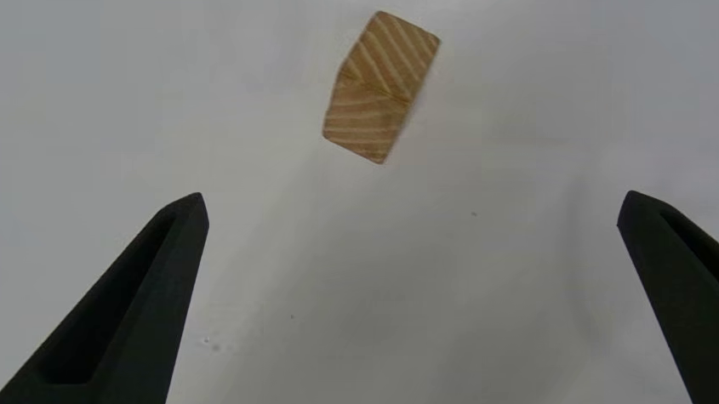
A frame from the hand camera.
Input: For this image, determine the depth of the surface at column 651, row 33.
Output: 0.187 m.
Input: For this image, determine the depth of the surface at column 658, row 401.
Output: 0.207 m.
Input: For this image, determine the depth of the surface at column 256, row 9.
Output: 0.202 m.
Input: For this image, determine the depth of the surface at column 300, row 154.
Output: 0.208 m.
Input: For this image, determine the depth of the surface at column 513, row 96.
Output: 0.196 m.
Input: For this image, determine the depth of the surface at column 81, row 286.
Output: 0.229 m.
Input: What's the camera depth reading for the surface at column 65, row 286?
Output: 0.229 m.
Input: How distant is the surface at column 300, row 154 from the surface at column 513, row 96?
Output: 0.080 m.
